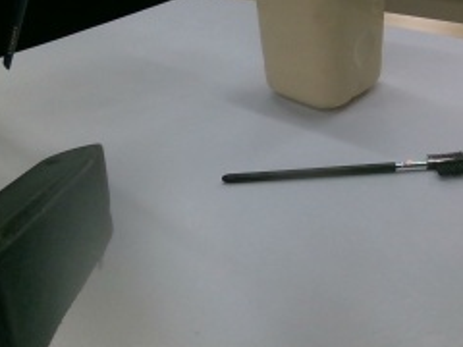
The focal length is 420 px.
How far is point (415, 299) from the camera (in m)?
0.194
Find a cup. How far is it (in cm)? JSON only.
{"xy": [319, 26], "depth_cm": 29.8}
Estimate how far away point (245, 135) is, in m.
0.327
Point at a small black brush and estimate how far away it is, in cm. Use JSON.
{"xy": [348, 170], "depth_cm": 27.4}
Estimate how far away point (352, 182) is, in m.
0.268
